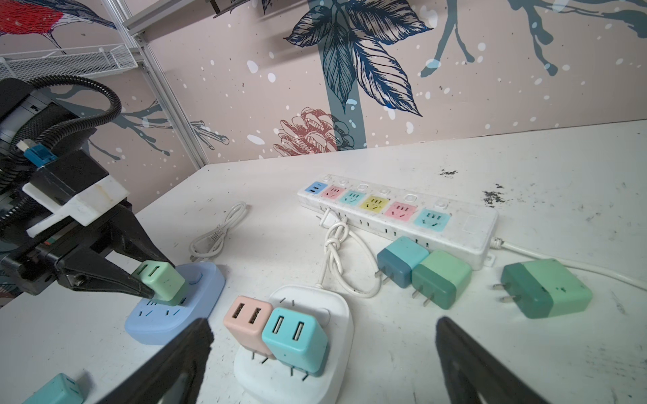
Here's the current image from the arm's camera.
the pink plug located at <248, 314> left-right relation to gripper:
left
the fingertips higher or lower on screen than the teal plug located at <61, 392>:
higher
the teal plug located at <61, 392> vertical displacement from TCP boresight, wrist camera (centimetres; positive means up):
-18.2
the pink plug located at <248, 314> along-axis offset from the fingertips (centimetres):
6.5
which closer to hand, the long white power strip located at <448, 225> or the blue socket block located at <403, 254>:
blue socket block
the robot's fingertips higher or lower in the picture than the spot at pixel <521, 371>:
higher
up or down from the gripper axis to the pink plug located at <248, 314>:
down
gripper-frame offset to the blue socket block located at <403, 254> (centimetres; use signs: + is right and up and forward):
[9.5, -8.4, 14.2]
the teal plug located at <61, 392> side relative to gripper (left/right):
left
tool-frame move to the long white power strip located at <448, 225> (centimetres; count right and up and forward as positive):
[15.3, -6.2, 16.6]
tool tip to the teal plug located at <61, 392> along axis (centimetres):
6.5
